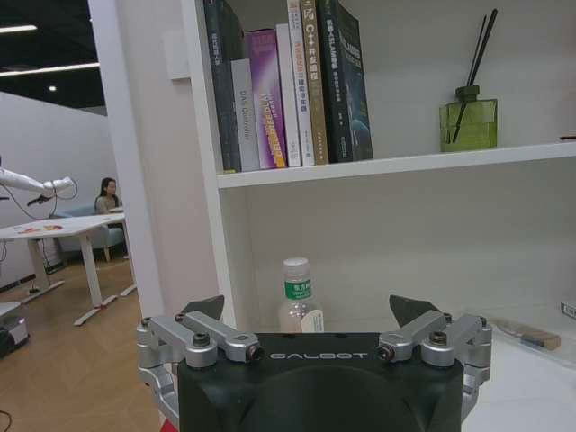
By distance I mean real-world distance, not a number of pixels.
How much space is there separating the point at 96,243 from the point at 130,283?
5.471ft

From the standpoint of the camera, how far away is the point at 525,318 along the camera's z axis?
27.97 inches

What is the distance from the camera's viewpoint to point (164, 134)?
715mm

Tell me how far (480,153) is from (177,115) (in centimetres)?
54.6

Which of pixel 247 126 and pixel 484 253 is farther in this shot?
pixel 484 253

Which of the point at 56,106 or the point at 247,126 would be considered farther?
the point at 56,106

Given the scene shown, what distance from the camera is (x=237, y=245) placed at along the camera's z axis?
58.0cm

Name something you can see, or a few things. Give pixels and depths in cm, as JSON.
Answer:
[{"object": "small green-labelled bottle", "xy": [296, 301], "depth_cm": 54.0}]

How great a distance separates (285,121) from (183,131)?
10.92 inches

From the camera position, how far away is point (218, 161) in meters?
0.503

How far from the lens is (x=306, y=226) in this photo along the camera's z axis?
0.733 m

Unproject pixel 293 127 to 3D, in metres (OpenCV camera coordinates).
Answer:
(0.006, -0.140, 0.527)

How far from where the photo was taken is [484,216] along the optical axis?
0.720m

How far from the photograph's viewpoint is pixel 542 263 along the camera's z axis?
0.734 meters

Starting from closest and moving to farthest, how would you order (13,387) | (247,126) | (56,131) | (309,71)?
(309,71) → (247,126) → (13,387) → (56,131)

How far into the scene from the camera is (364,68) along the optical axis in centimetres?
67.4

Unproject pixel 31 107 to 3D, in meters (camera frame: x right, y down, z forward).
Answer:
(-2.894, -1.280, 3.947)

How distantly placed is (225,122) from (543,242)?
67.5 cm
